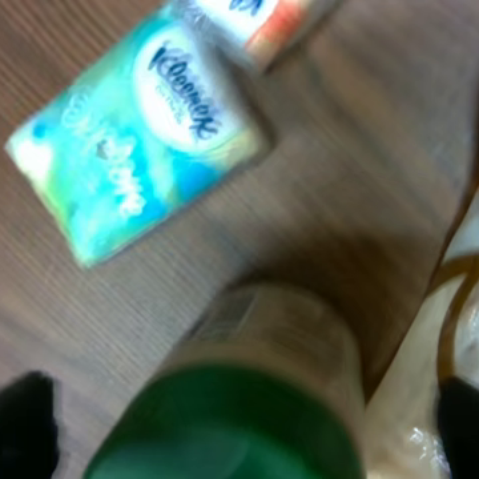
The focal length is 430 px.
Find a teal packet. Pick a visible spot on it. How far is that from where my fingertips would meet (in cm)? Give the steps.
Where the fingertips would meet: at (253, 396), depth ≈ 9.5 cm
Teal packet: at (147, 131), depth ≈ 12.9 cm
Forward = object depth - fingertip depth = 12.9 - 9.5 = 3.4 cm
Right of the fingertips ≈ -3.2 cm
Down from the fingertips ≈ -6.7 cm
Total distance = sqrt(forward^2 + right^2 + down^2) = sqrt(3.4^2 + (-3.2)^2 + (-6.7)^2) = 8.2 cm
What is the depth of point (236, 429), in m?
0.088
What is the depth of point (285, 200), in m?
0.157
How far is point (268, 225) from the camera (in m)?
0.160
